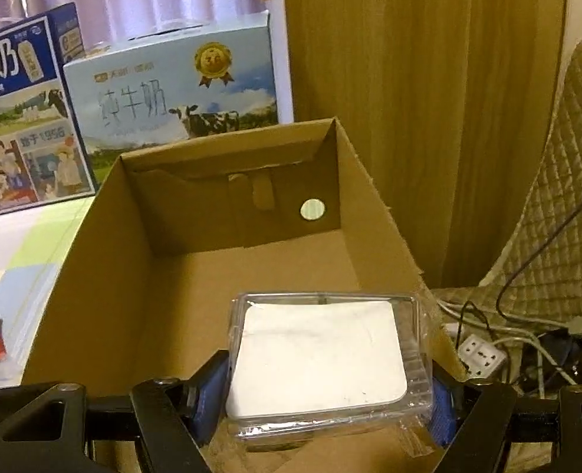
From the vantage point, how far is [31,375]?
196 millimetres

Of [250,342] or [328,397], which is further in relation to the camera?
[250,342]

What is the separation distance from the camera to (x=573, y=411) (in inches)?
2.73

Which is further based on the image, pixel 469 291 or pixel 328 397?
pixel 469 291

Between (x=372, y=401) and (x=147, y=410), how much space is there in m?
0.059

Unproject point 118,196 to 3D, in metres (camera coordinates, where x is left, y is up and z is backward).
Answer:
(0.157, 0.037, -0.379)

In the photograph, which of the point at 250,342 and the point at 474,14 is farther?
the point at 474,14

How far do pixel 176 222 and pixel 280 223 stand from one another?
0.356 ft

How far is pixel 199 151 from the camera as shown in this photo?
404 mm

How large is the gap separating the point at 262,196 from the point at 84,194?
0.329 m

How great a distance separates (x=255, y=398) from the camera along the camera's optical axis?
0.118m

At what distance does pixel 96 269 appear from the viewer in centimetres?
31.4

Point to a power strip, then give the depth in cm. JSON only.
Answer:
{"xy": [483, 355], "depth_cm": 67.2}

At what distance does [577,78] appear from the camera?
55.8cm

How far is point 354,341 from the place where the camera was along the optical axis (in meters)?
0.130

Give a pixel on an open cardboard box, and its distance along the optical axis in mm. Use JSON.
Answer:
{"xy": [229, 196], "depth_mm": 432}

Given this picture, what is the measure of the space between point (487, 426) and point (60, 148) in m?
0.633

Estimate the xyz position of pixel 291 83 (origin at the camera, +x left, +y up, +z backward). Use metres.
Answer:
(0.002, 0.243, -0.675)

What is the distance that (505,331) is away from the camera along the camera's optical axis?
707 mm
